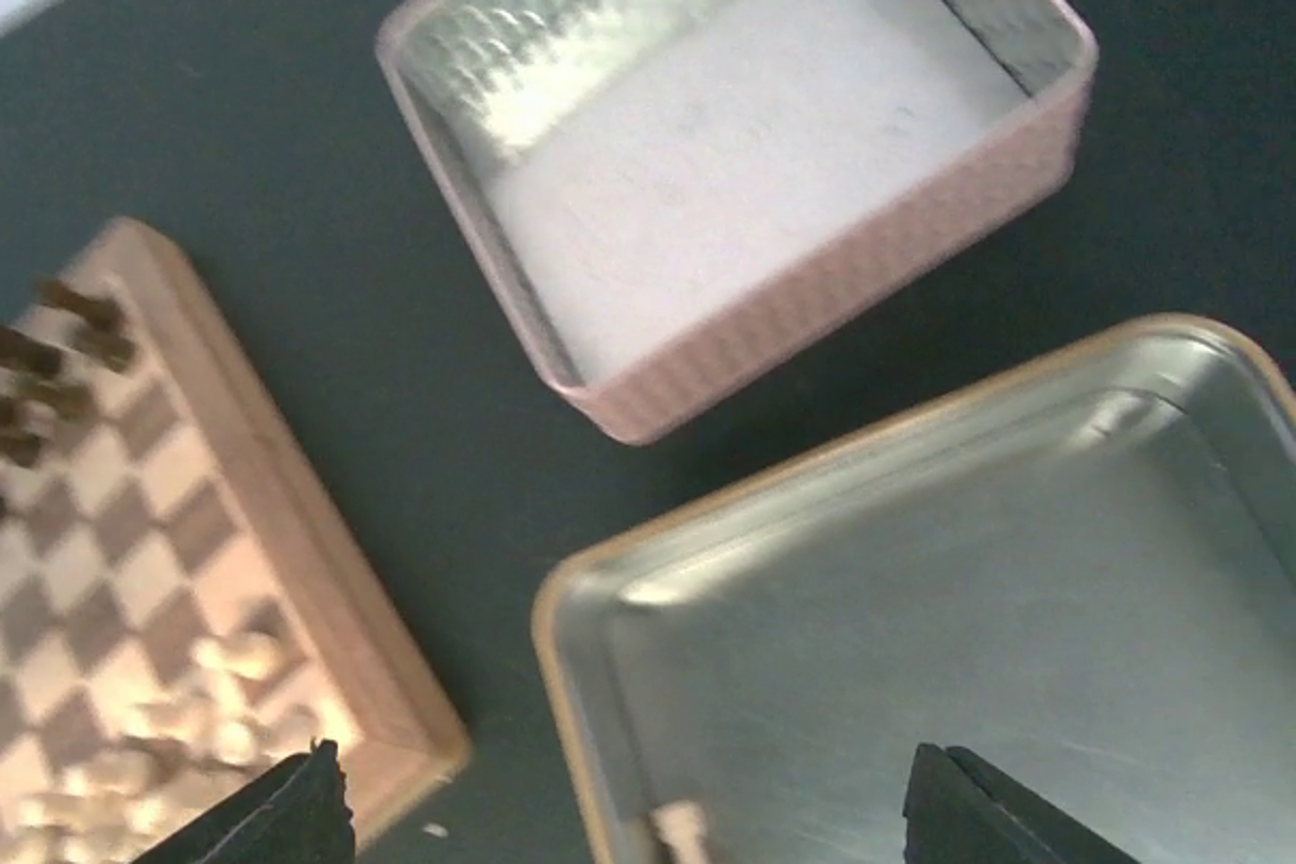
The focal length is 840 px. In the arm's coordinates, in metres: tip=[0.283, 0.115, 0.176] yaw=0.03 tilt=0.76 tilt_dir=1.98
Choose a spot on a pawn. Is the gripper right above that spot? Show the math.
Pawn: pixel (16, 445)
Going straight down, the gripper lands at: (810, 741)
Gap right in the picture ~ -0.316 m
Gap up in the picture ~ 0.115 m
Picture right, in the arm's axes = (cos(yaw), sin(yaw)) = (cos(0.03), sin(0.03)) = (1.000, 0.030)
Picture up, in the arm's axes = (-sin(yaw), cos(yaw)) = (-0.030, 1.000)
Move = gap right * picture right + gap up * picture up = -0.316 * (1.000, 0.030) + 0.115 * (-0.030, 1.000) = (-0.319, 0.106) m
Target = tip + move = (0.283, 0.115) + (-0.319, 0.106) = (-0.036, 0.221) m
Distance to move = sqrt((-0.319)**2 + 0.106**2) = 0.336 m
Lined up (within 0.02 m)? 0.336 >= 0.02, so no
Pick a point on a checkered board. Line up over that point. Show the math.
Checkered board: pixel (172, 520)
Going straight down, the gripper lands at: (810, 741)
Gap right in the picture ~ -0.235 m
Gap up in the picture ~ 0.079 m
Picture right, in the arm's axes = (cos(yaw), sin(yaw)) = (cos(0.03), sin(0.03)) = (1.000, 0.030)
Picture up, in the arm's axes = (-sin(yaw), cos(yaw)) = (-0.030, 1.000)
Move = gap right * picture right + gap up * picture up = -0.235 * (1.000, 0.030) + 0.079 * (-0.030, 1.000) = (-0.237, 0.072) m
Target = tip + move = (0.283, 0.115) + (-0.237, 0.072) = (0.046, 0.187) m
Distance to move = sqrt((-0.237)**2 + 0.072**2) = 0.248 m
Lined up before the move (within 0.02 m)? 0.248 >= 0.02, so no
